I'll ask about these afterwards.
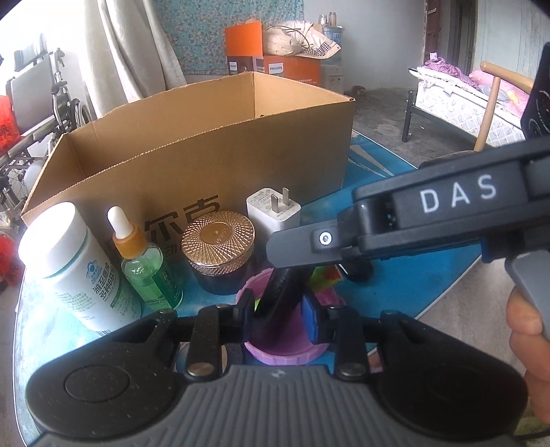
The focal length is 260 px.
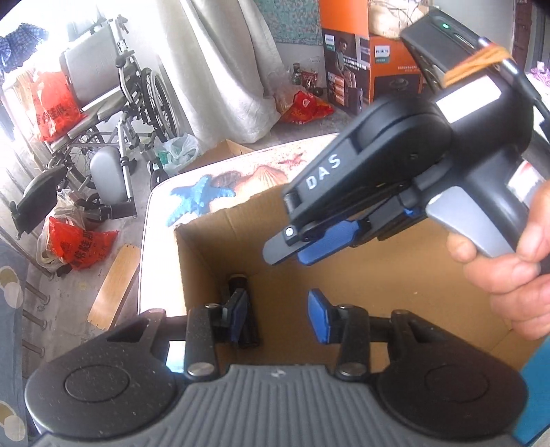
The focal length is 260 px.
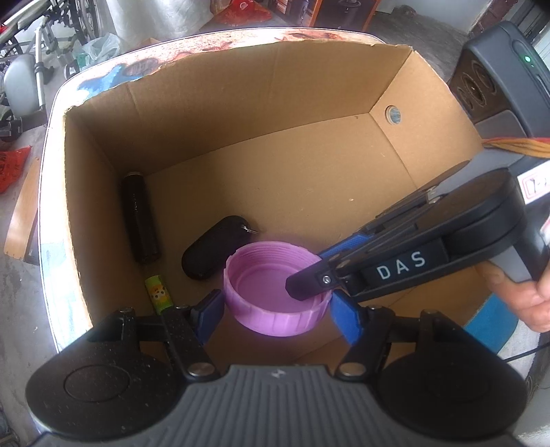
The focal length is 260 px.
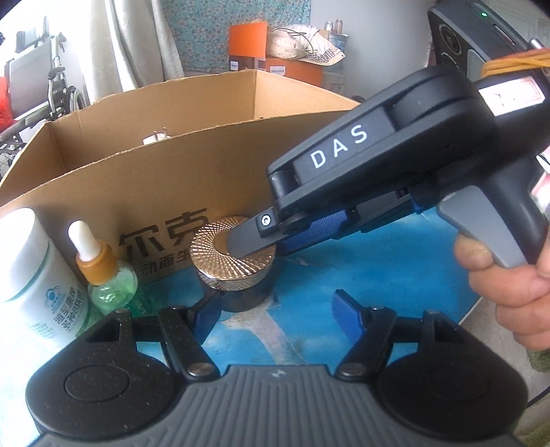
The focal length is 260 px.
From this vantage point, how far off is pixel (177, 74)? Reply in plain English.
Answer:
The range from the camera to pixel (177, 74) is 112.4 centimetres.
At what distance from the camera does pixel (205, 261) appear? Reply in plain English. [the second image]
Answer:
The estimated depth of pixel (205, 261) from the camera is 25.5 centimetres.
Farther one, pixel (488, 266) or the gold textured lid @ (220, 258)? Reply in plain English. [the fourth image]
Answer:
Out of pixel (488, 266) and the gold textured lid @ (220, 258), the one further from the camera is the gold textured lid @ (220, 258).
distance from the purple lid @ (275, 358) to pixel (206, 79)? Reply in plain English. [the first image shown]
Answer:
Going straight from the purple lid @ (275, 358) to pixel (206, 79) covers 209.9 centimetres.
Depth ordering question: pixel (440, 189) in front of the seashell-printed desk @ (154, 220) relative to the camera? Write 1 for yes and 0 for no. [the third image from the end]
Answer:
1
